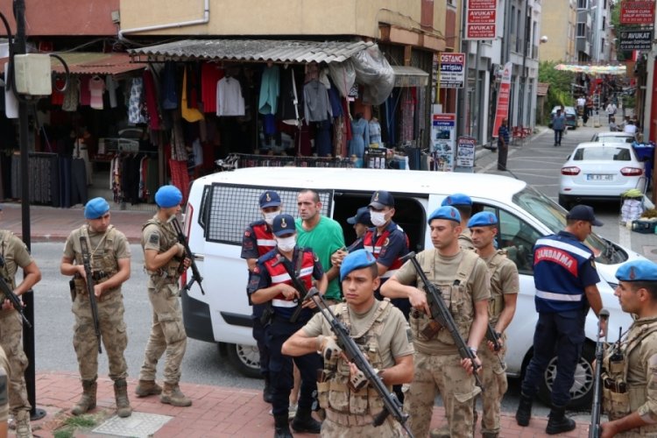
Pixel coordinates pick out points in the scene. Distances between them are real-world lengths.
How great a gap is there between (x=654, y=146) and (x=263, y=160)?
10.9 m

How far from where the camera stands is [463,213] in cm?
649

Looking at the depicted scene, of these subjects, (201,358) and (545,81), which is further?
(545,81)

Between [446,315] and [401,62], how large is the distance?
56.9ft

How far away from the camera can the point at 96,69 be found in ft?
53.4

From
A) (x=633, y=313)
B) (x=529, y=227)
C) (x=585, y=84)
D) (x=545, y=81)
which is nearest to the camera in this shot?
(x=633, y=313)

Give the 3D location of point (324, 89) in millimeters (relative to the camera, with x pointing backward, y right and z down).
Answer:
(-15094, -73, -2406)

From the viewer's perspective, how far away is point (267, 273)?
6035mm

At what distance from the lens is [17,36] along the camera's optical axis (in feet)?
21.9

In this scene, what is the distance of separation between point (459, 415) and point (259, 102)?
35.6 feet

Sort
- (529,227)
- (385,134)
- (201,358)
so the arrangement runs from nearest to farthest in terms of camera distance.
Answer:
(529,227), (201,358), (385,134)

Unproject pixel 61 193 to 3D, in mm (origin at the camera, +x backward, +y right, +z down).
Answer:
(-17984, -5918, -573)

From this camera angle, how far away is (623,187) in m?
17.9

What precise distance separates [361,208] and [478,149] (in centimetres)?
2845

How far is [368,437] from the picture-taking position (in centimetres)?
449

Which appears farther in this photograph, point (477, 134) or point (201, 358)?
point (477, 134)

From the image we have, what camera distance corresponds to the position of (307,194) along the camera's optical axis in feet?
21.5

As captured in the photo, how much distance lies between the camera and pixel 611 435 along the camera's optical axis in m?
4.18

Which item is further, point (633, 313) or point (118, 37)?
point (118, 37)

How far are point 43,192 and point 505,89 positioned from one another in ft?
56.7

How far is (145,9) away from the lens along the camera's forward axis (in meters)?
17.6

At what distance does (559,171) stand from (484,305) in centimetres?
2381

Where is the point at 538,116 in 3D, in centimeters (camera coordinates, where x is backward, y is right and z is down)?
(-5625, 1456, -708)
